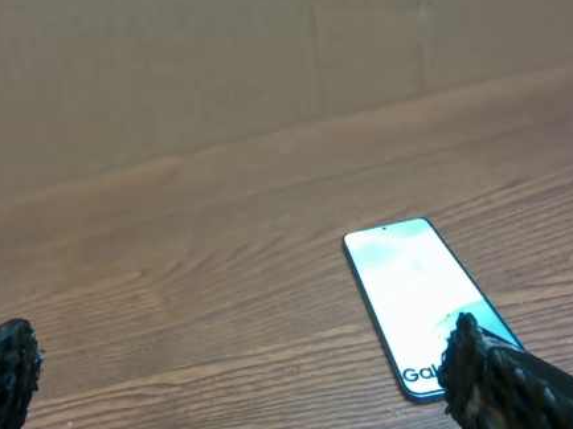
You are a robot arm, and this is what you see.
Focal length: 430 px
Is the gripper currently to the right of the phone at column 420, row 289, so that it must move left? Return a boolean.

false

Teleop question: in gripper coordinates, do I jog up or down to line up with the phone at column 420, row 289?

down

